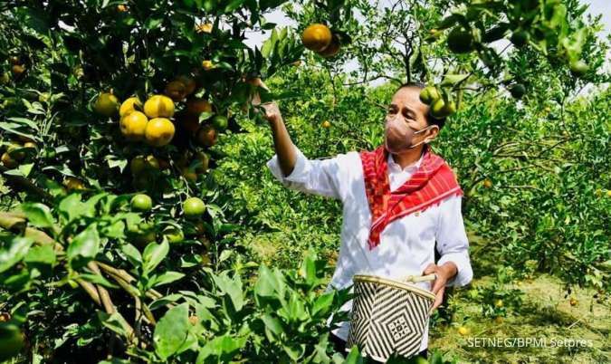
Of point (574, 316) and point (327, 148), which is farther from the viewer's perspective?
point (574, 316)

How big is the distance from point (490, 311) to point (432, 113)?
2.66 m

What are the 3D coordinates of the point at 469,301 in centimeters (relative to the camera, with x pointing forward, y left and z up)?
(438, -130, -95)

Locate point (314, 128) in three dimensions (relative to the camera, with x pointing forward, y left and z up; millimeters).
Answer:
(4156, -68, 406)

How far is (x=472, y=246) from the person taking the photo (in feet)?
23.4

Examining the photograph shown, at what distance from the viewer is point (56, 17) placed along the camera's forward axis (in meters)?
1.47

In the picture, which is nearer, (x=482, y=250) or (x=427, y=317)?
(x=427, y=317)

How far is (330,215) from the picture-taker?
3.79 metres

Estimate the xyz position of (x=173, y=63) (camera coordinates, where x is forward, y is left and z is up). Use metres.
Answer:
(1.42, 0.34, 0.31)

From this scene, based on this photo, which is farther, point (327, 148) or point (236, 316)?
point (327, 148)

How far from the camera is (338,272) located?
2002mm

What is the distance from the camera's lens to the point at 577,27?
1.00m

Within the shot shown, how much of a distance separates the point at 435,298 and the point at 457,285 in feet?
1.19

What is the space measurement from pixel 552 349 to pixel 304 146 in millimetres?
2545

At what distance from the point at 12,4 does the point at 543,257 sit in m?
2.87

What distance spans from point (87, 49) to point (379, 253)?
113 cm

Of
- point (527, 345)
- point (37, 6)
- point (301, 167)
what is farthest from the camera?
point (527, 345)

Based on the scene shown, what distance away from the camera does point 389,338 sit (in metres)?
1.59

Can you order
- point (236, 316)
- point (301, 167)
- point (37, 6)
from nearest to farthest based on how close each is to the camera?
point (236, 316) → point (37, 6) → point (301, 167)

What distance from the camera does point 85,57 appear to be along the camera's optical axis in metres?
1.54

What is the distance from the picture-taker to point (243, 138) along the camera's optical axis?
13.5 ft

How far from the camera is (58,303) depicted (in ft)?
5.59

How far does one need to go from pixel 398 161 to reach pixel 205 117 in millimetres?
925
